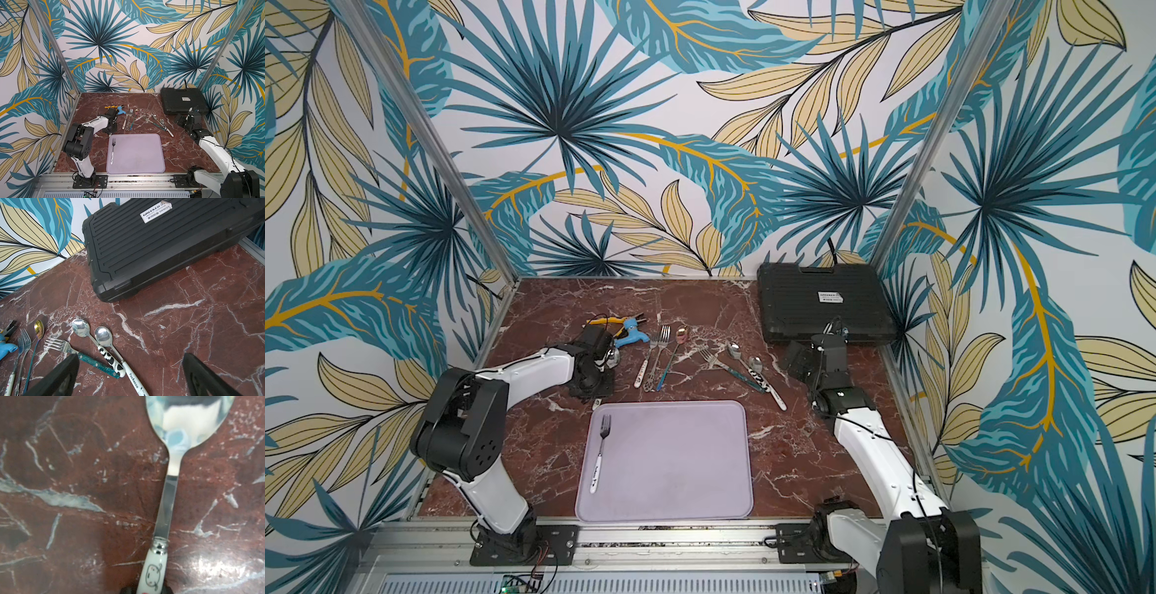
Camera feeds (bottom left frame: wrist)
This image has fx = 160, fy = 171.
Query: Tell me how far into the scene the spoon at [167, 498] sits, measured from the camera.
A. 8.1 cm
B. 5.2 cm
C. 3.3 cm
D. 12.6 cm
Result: A
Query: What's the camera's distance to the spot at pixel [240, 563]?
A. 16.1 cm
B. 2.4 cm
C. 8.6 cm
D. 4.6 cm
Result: C
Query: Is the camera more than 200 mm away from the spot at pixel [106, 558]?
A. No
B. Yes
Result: A
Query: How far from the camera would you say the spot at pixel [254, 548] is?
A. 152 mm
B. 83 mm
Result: B
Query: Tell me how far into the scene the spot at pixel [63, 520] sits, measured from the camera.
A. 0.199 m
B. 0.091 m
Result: B
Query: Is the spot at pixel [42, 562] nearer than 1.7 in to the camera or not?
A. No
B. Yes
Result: A
